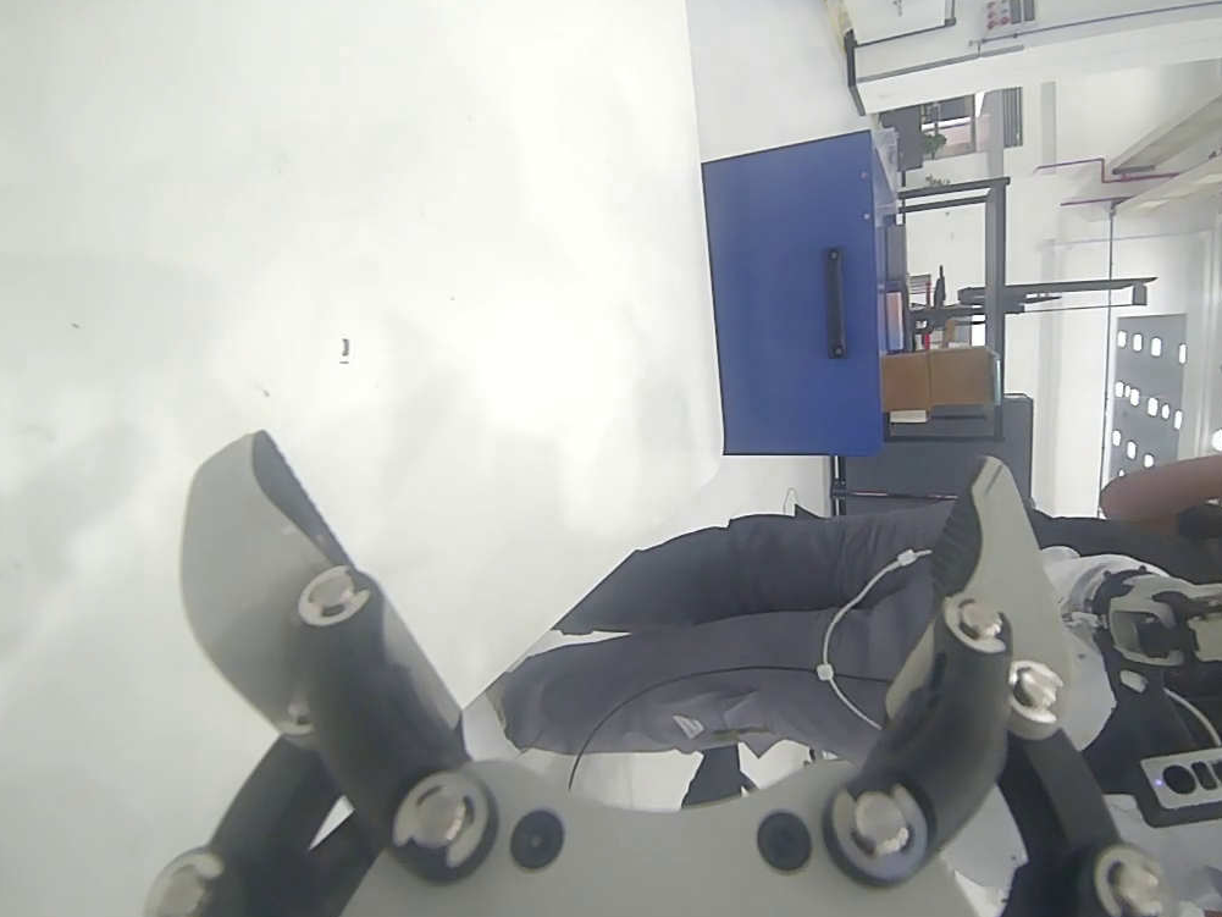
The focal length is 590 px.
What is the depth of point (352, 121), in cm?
27.1
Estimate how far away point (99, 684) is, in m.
0.180
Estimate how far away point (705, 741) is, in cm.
90.0
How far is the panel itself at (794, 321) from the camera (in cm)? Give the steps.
True size: about 38.6 cm
Opposite edges: (788, 147), (800, 453)
Size in the image = sqrt((800 - 788)^2 + (453 - 147)^2) = 306 px
Depth = focal length * true size / size in the image = 590 * 38.6 / 306 = 74.4 cm
